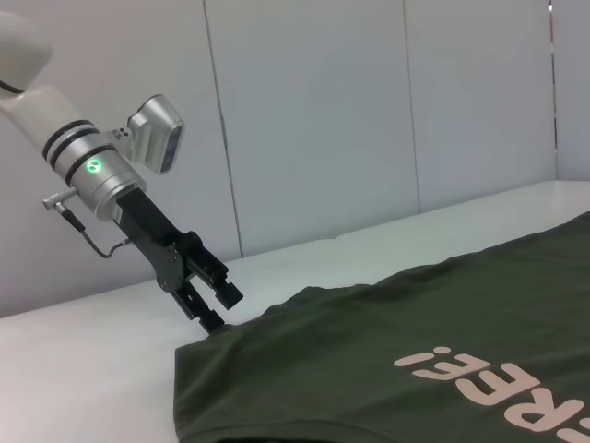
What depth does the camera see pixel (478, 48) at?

approx. 114.5 cm

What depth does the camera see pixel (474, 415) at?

approx. 35.3 cm

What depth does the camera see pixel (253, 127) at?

approx. 92.9 cm

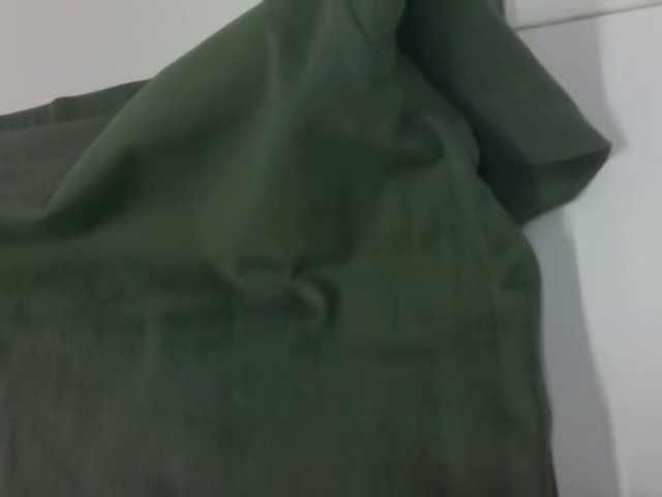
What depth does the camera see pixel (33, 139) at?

approx. 36.9 cm

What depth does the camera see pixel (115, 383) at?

approx. 27.6 cm

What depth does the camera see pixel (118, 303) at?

approx. 29.5 cm

